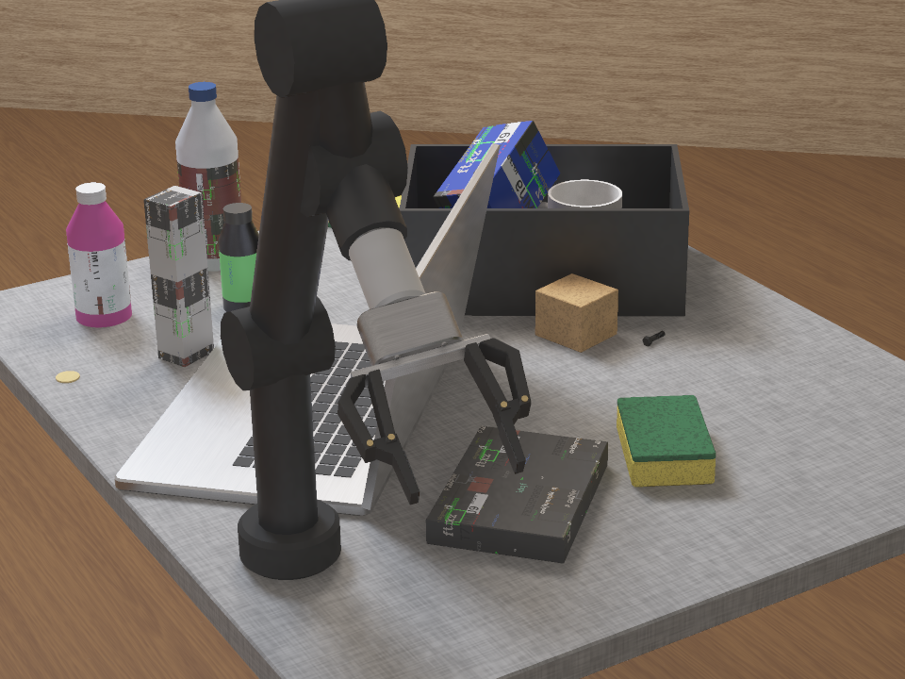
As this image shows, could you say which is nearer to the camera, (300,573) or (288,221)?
(288,221)

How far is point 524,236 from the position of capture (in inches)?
77.54

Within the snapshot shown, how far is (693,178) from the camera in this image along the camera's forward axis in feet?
14.591

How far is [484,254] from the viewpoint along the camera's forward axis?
1.980 m

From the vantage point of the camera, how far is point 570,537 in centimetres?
158.7

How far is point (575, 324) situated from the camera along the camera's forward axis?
1.919 metres

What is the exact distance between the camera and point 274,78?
1.297 metres

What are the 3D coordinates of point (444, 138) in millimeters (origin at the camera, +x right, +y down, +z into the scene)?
(-20, -502, 4727)

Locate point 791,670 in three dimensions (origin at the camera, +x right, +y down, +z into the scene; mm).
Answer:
(483, 471, 2697)

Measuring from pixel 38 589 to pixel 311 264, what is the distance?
164.4 centimetres

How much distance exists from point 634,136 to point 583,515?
3.124 meters

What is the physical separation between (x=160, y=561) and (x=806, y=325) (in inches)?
29.14

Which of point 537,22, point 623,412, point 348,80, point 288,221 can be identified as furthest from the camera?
point 537,22

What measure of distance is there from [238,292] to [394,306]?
2.402 ft

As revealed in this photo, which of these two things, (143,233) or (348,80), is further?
(143,233)

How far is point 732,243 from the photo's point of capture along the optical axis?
13.428 ft

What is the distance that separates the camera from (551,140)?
4702 millimetres
